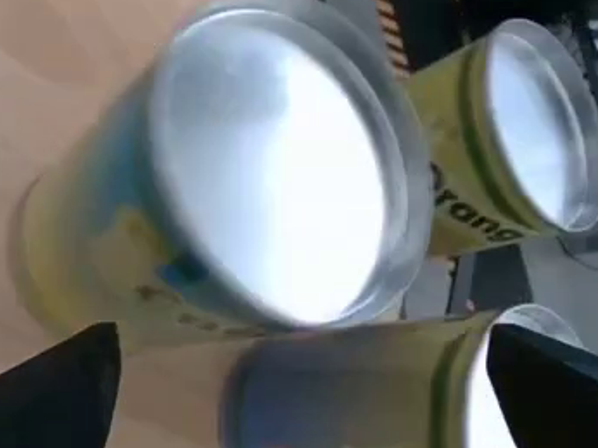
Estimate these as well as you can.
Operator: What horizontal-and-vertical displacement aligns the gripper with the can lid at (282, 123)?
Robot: Left by 0.006 meters, then up by 0.038 meters
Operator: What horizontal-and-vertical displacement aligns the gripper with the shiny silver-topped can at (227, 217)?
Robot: Left by 0.017 meters, then up by 0.024 meters
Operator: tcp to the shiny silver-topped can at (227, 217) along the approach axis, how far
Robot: Roughly 0.006 meters
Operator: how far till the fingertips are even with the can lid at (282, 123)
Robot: Roughly 0.024 meters
